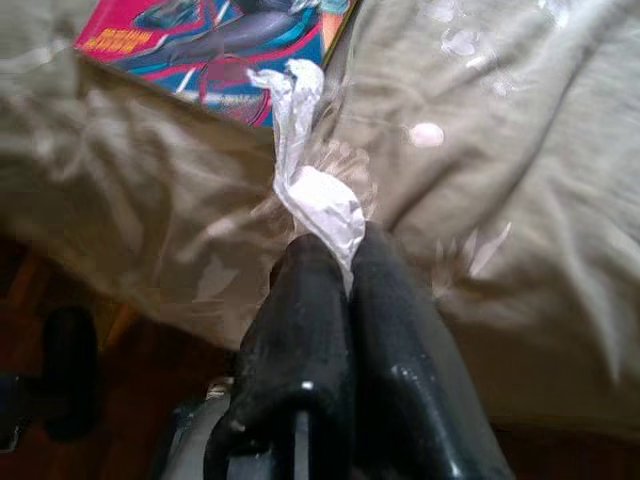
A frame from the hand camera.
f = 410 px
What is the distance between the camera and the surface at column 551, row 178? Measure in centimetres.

26.3

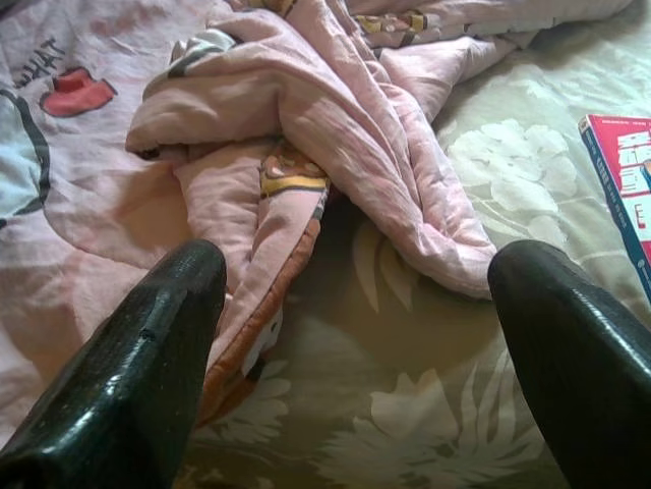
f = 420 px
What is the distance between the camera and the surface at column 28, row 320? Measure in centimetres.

26.2

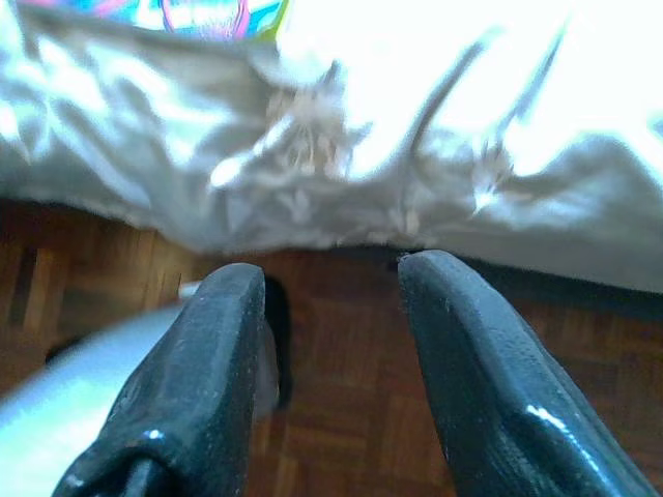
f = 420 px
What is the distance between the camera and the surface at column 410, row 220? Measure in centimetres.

27.0

